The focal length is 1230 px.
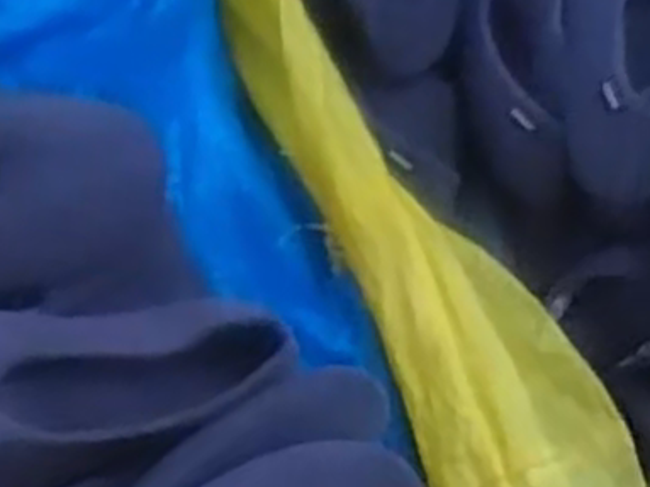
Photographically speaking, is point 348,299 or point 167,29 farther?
point 167,29

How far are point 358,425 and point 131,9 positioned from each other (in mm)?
441

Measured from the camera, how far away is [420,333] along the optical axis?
0.751 m

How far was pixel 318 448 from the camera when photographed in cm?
62.6

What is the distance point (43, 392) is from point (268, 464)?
4.58 inches

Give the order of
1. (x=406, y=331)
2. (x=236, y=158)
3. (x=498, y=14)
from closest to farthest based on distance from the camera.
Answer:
(x=406, y=331) → (x=236, y=158) → (x=498, y=14)

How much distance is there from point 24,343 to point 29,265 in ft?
0.130

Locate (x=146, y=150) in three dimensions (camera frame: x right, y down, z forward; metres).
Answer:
(-0.093, -0.049, 0.644)

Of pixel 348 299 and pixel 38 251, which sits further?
pixel 348 299

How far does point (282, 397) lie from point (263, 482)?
4.3 cm

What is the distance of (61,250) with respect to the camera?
641 millimetres

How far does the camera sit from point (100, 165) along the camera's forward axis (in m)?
0.628

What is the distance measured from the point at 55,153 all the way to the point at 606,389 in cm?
44.0

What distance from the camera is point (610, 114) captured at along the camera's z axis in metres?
0.884

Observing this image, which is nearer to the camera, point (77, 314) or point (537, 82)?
point (77, 314)

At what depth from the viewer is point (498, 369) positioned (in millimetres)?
740

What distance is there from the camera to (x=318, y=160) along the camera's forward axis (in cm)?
82.3

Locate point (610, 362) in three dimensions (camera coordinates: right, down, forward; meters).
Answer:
(0.219, 0.091, 0.937)

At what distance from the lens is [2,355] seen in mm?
619

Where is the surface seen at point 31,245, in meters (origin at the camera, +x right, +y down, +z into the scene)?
(-0.149, 0.001, 0.633)

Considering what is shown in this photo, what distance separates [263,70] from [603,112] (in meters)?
0.250

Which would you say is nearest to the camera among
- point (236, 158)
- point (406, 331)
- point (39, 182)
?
point (39, 182)

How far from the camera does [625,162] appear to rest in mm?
886
